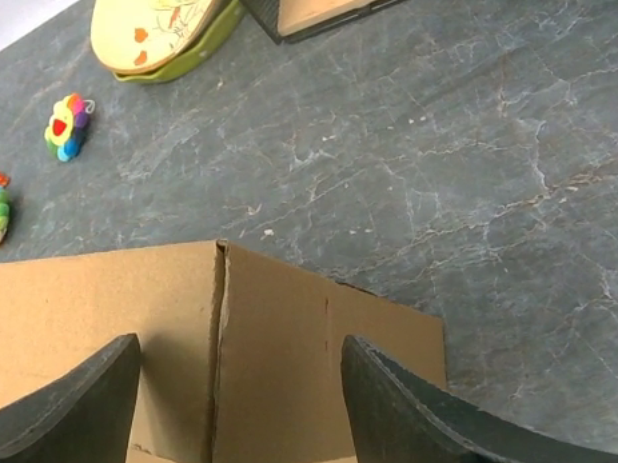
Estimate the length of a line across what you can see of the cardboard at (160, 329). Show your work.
True size ≈ 5.7 cm
Edges: (130, 442), (183, 245)
Apparent size = √((183 − 130)² + (442 − 245)²) = 204 px
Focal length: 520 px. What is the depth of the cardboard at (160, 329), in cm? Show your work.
Depth = focal length × true size ÷ apparent size = 520 × 5.7 ÷ 204 = 14.5 cm
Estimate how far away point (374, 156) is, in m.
0.331
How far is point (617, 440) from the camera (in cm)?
22.3
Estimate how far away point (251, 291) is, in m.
0.143
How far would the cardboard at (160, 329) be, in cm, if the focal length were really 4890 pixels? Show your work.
Depth = focal length × true size ÷ apparent size = 4890 × 5.7 ÷ 204 = 136.6 cm
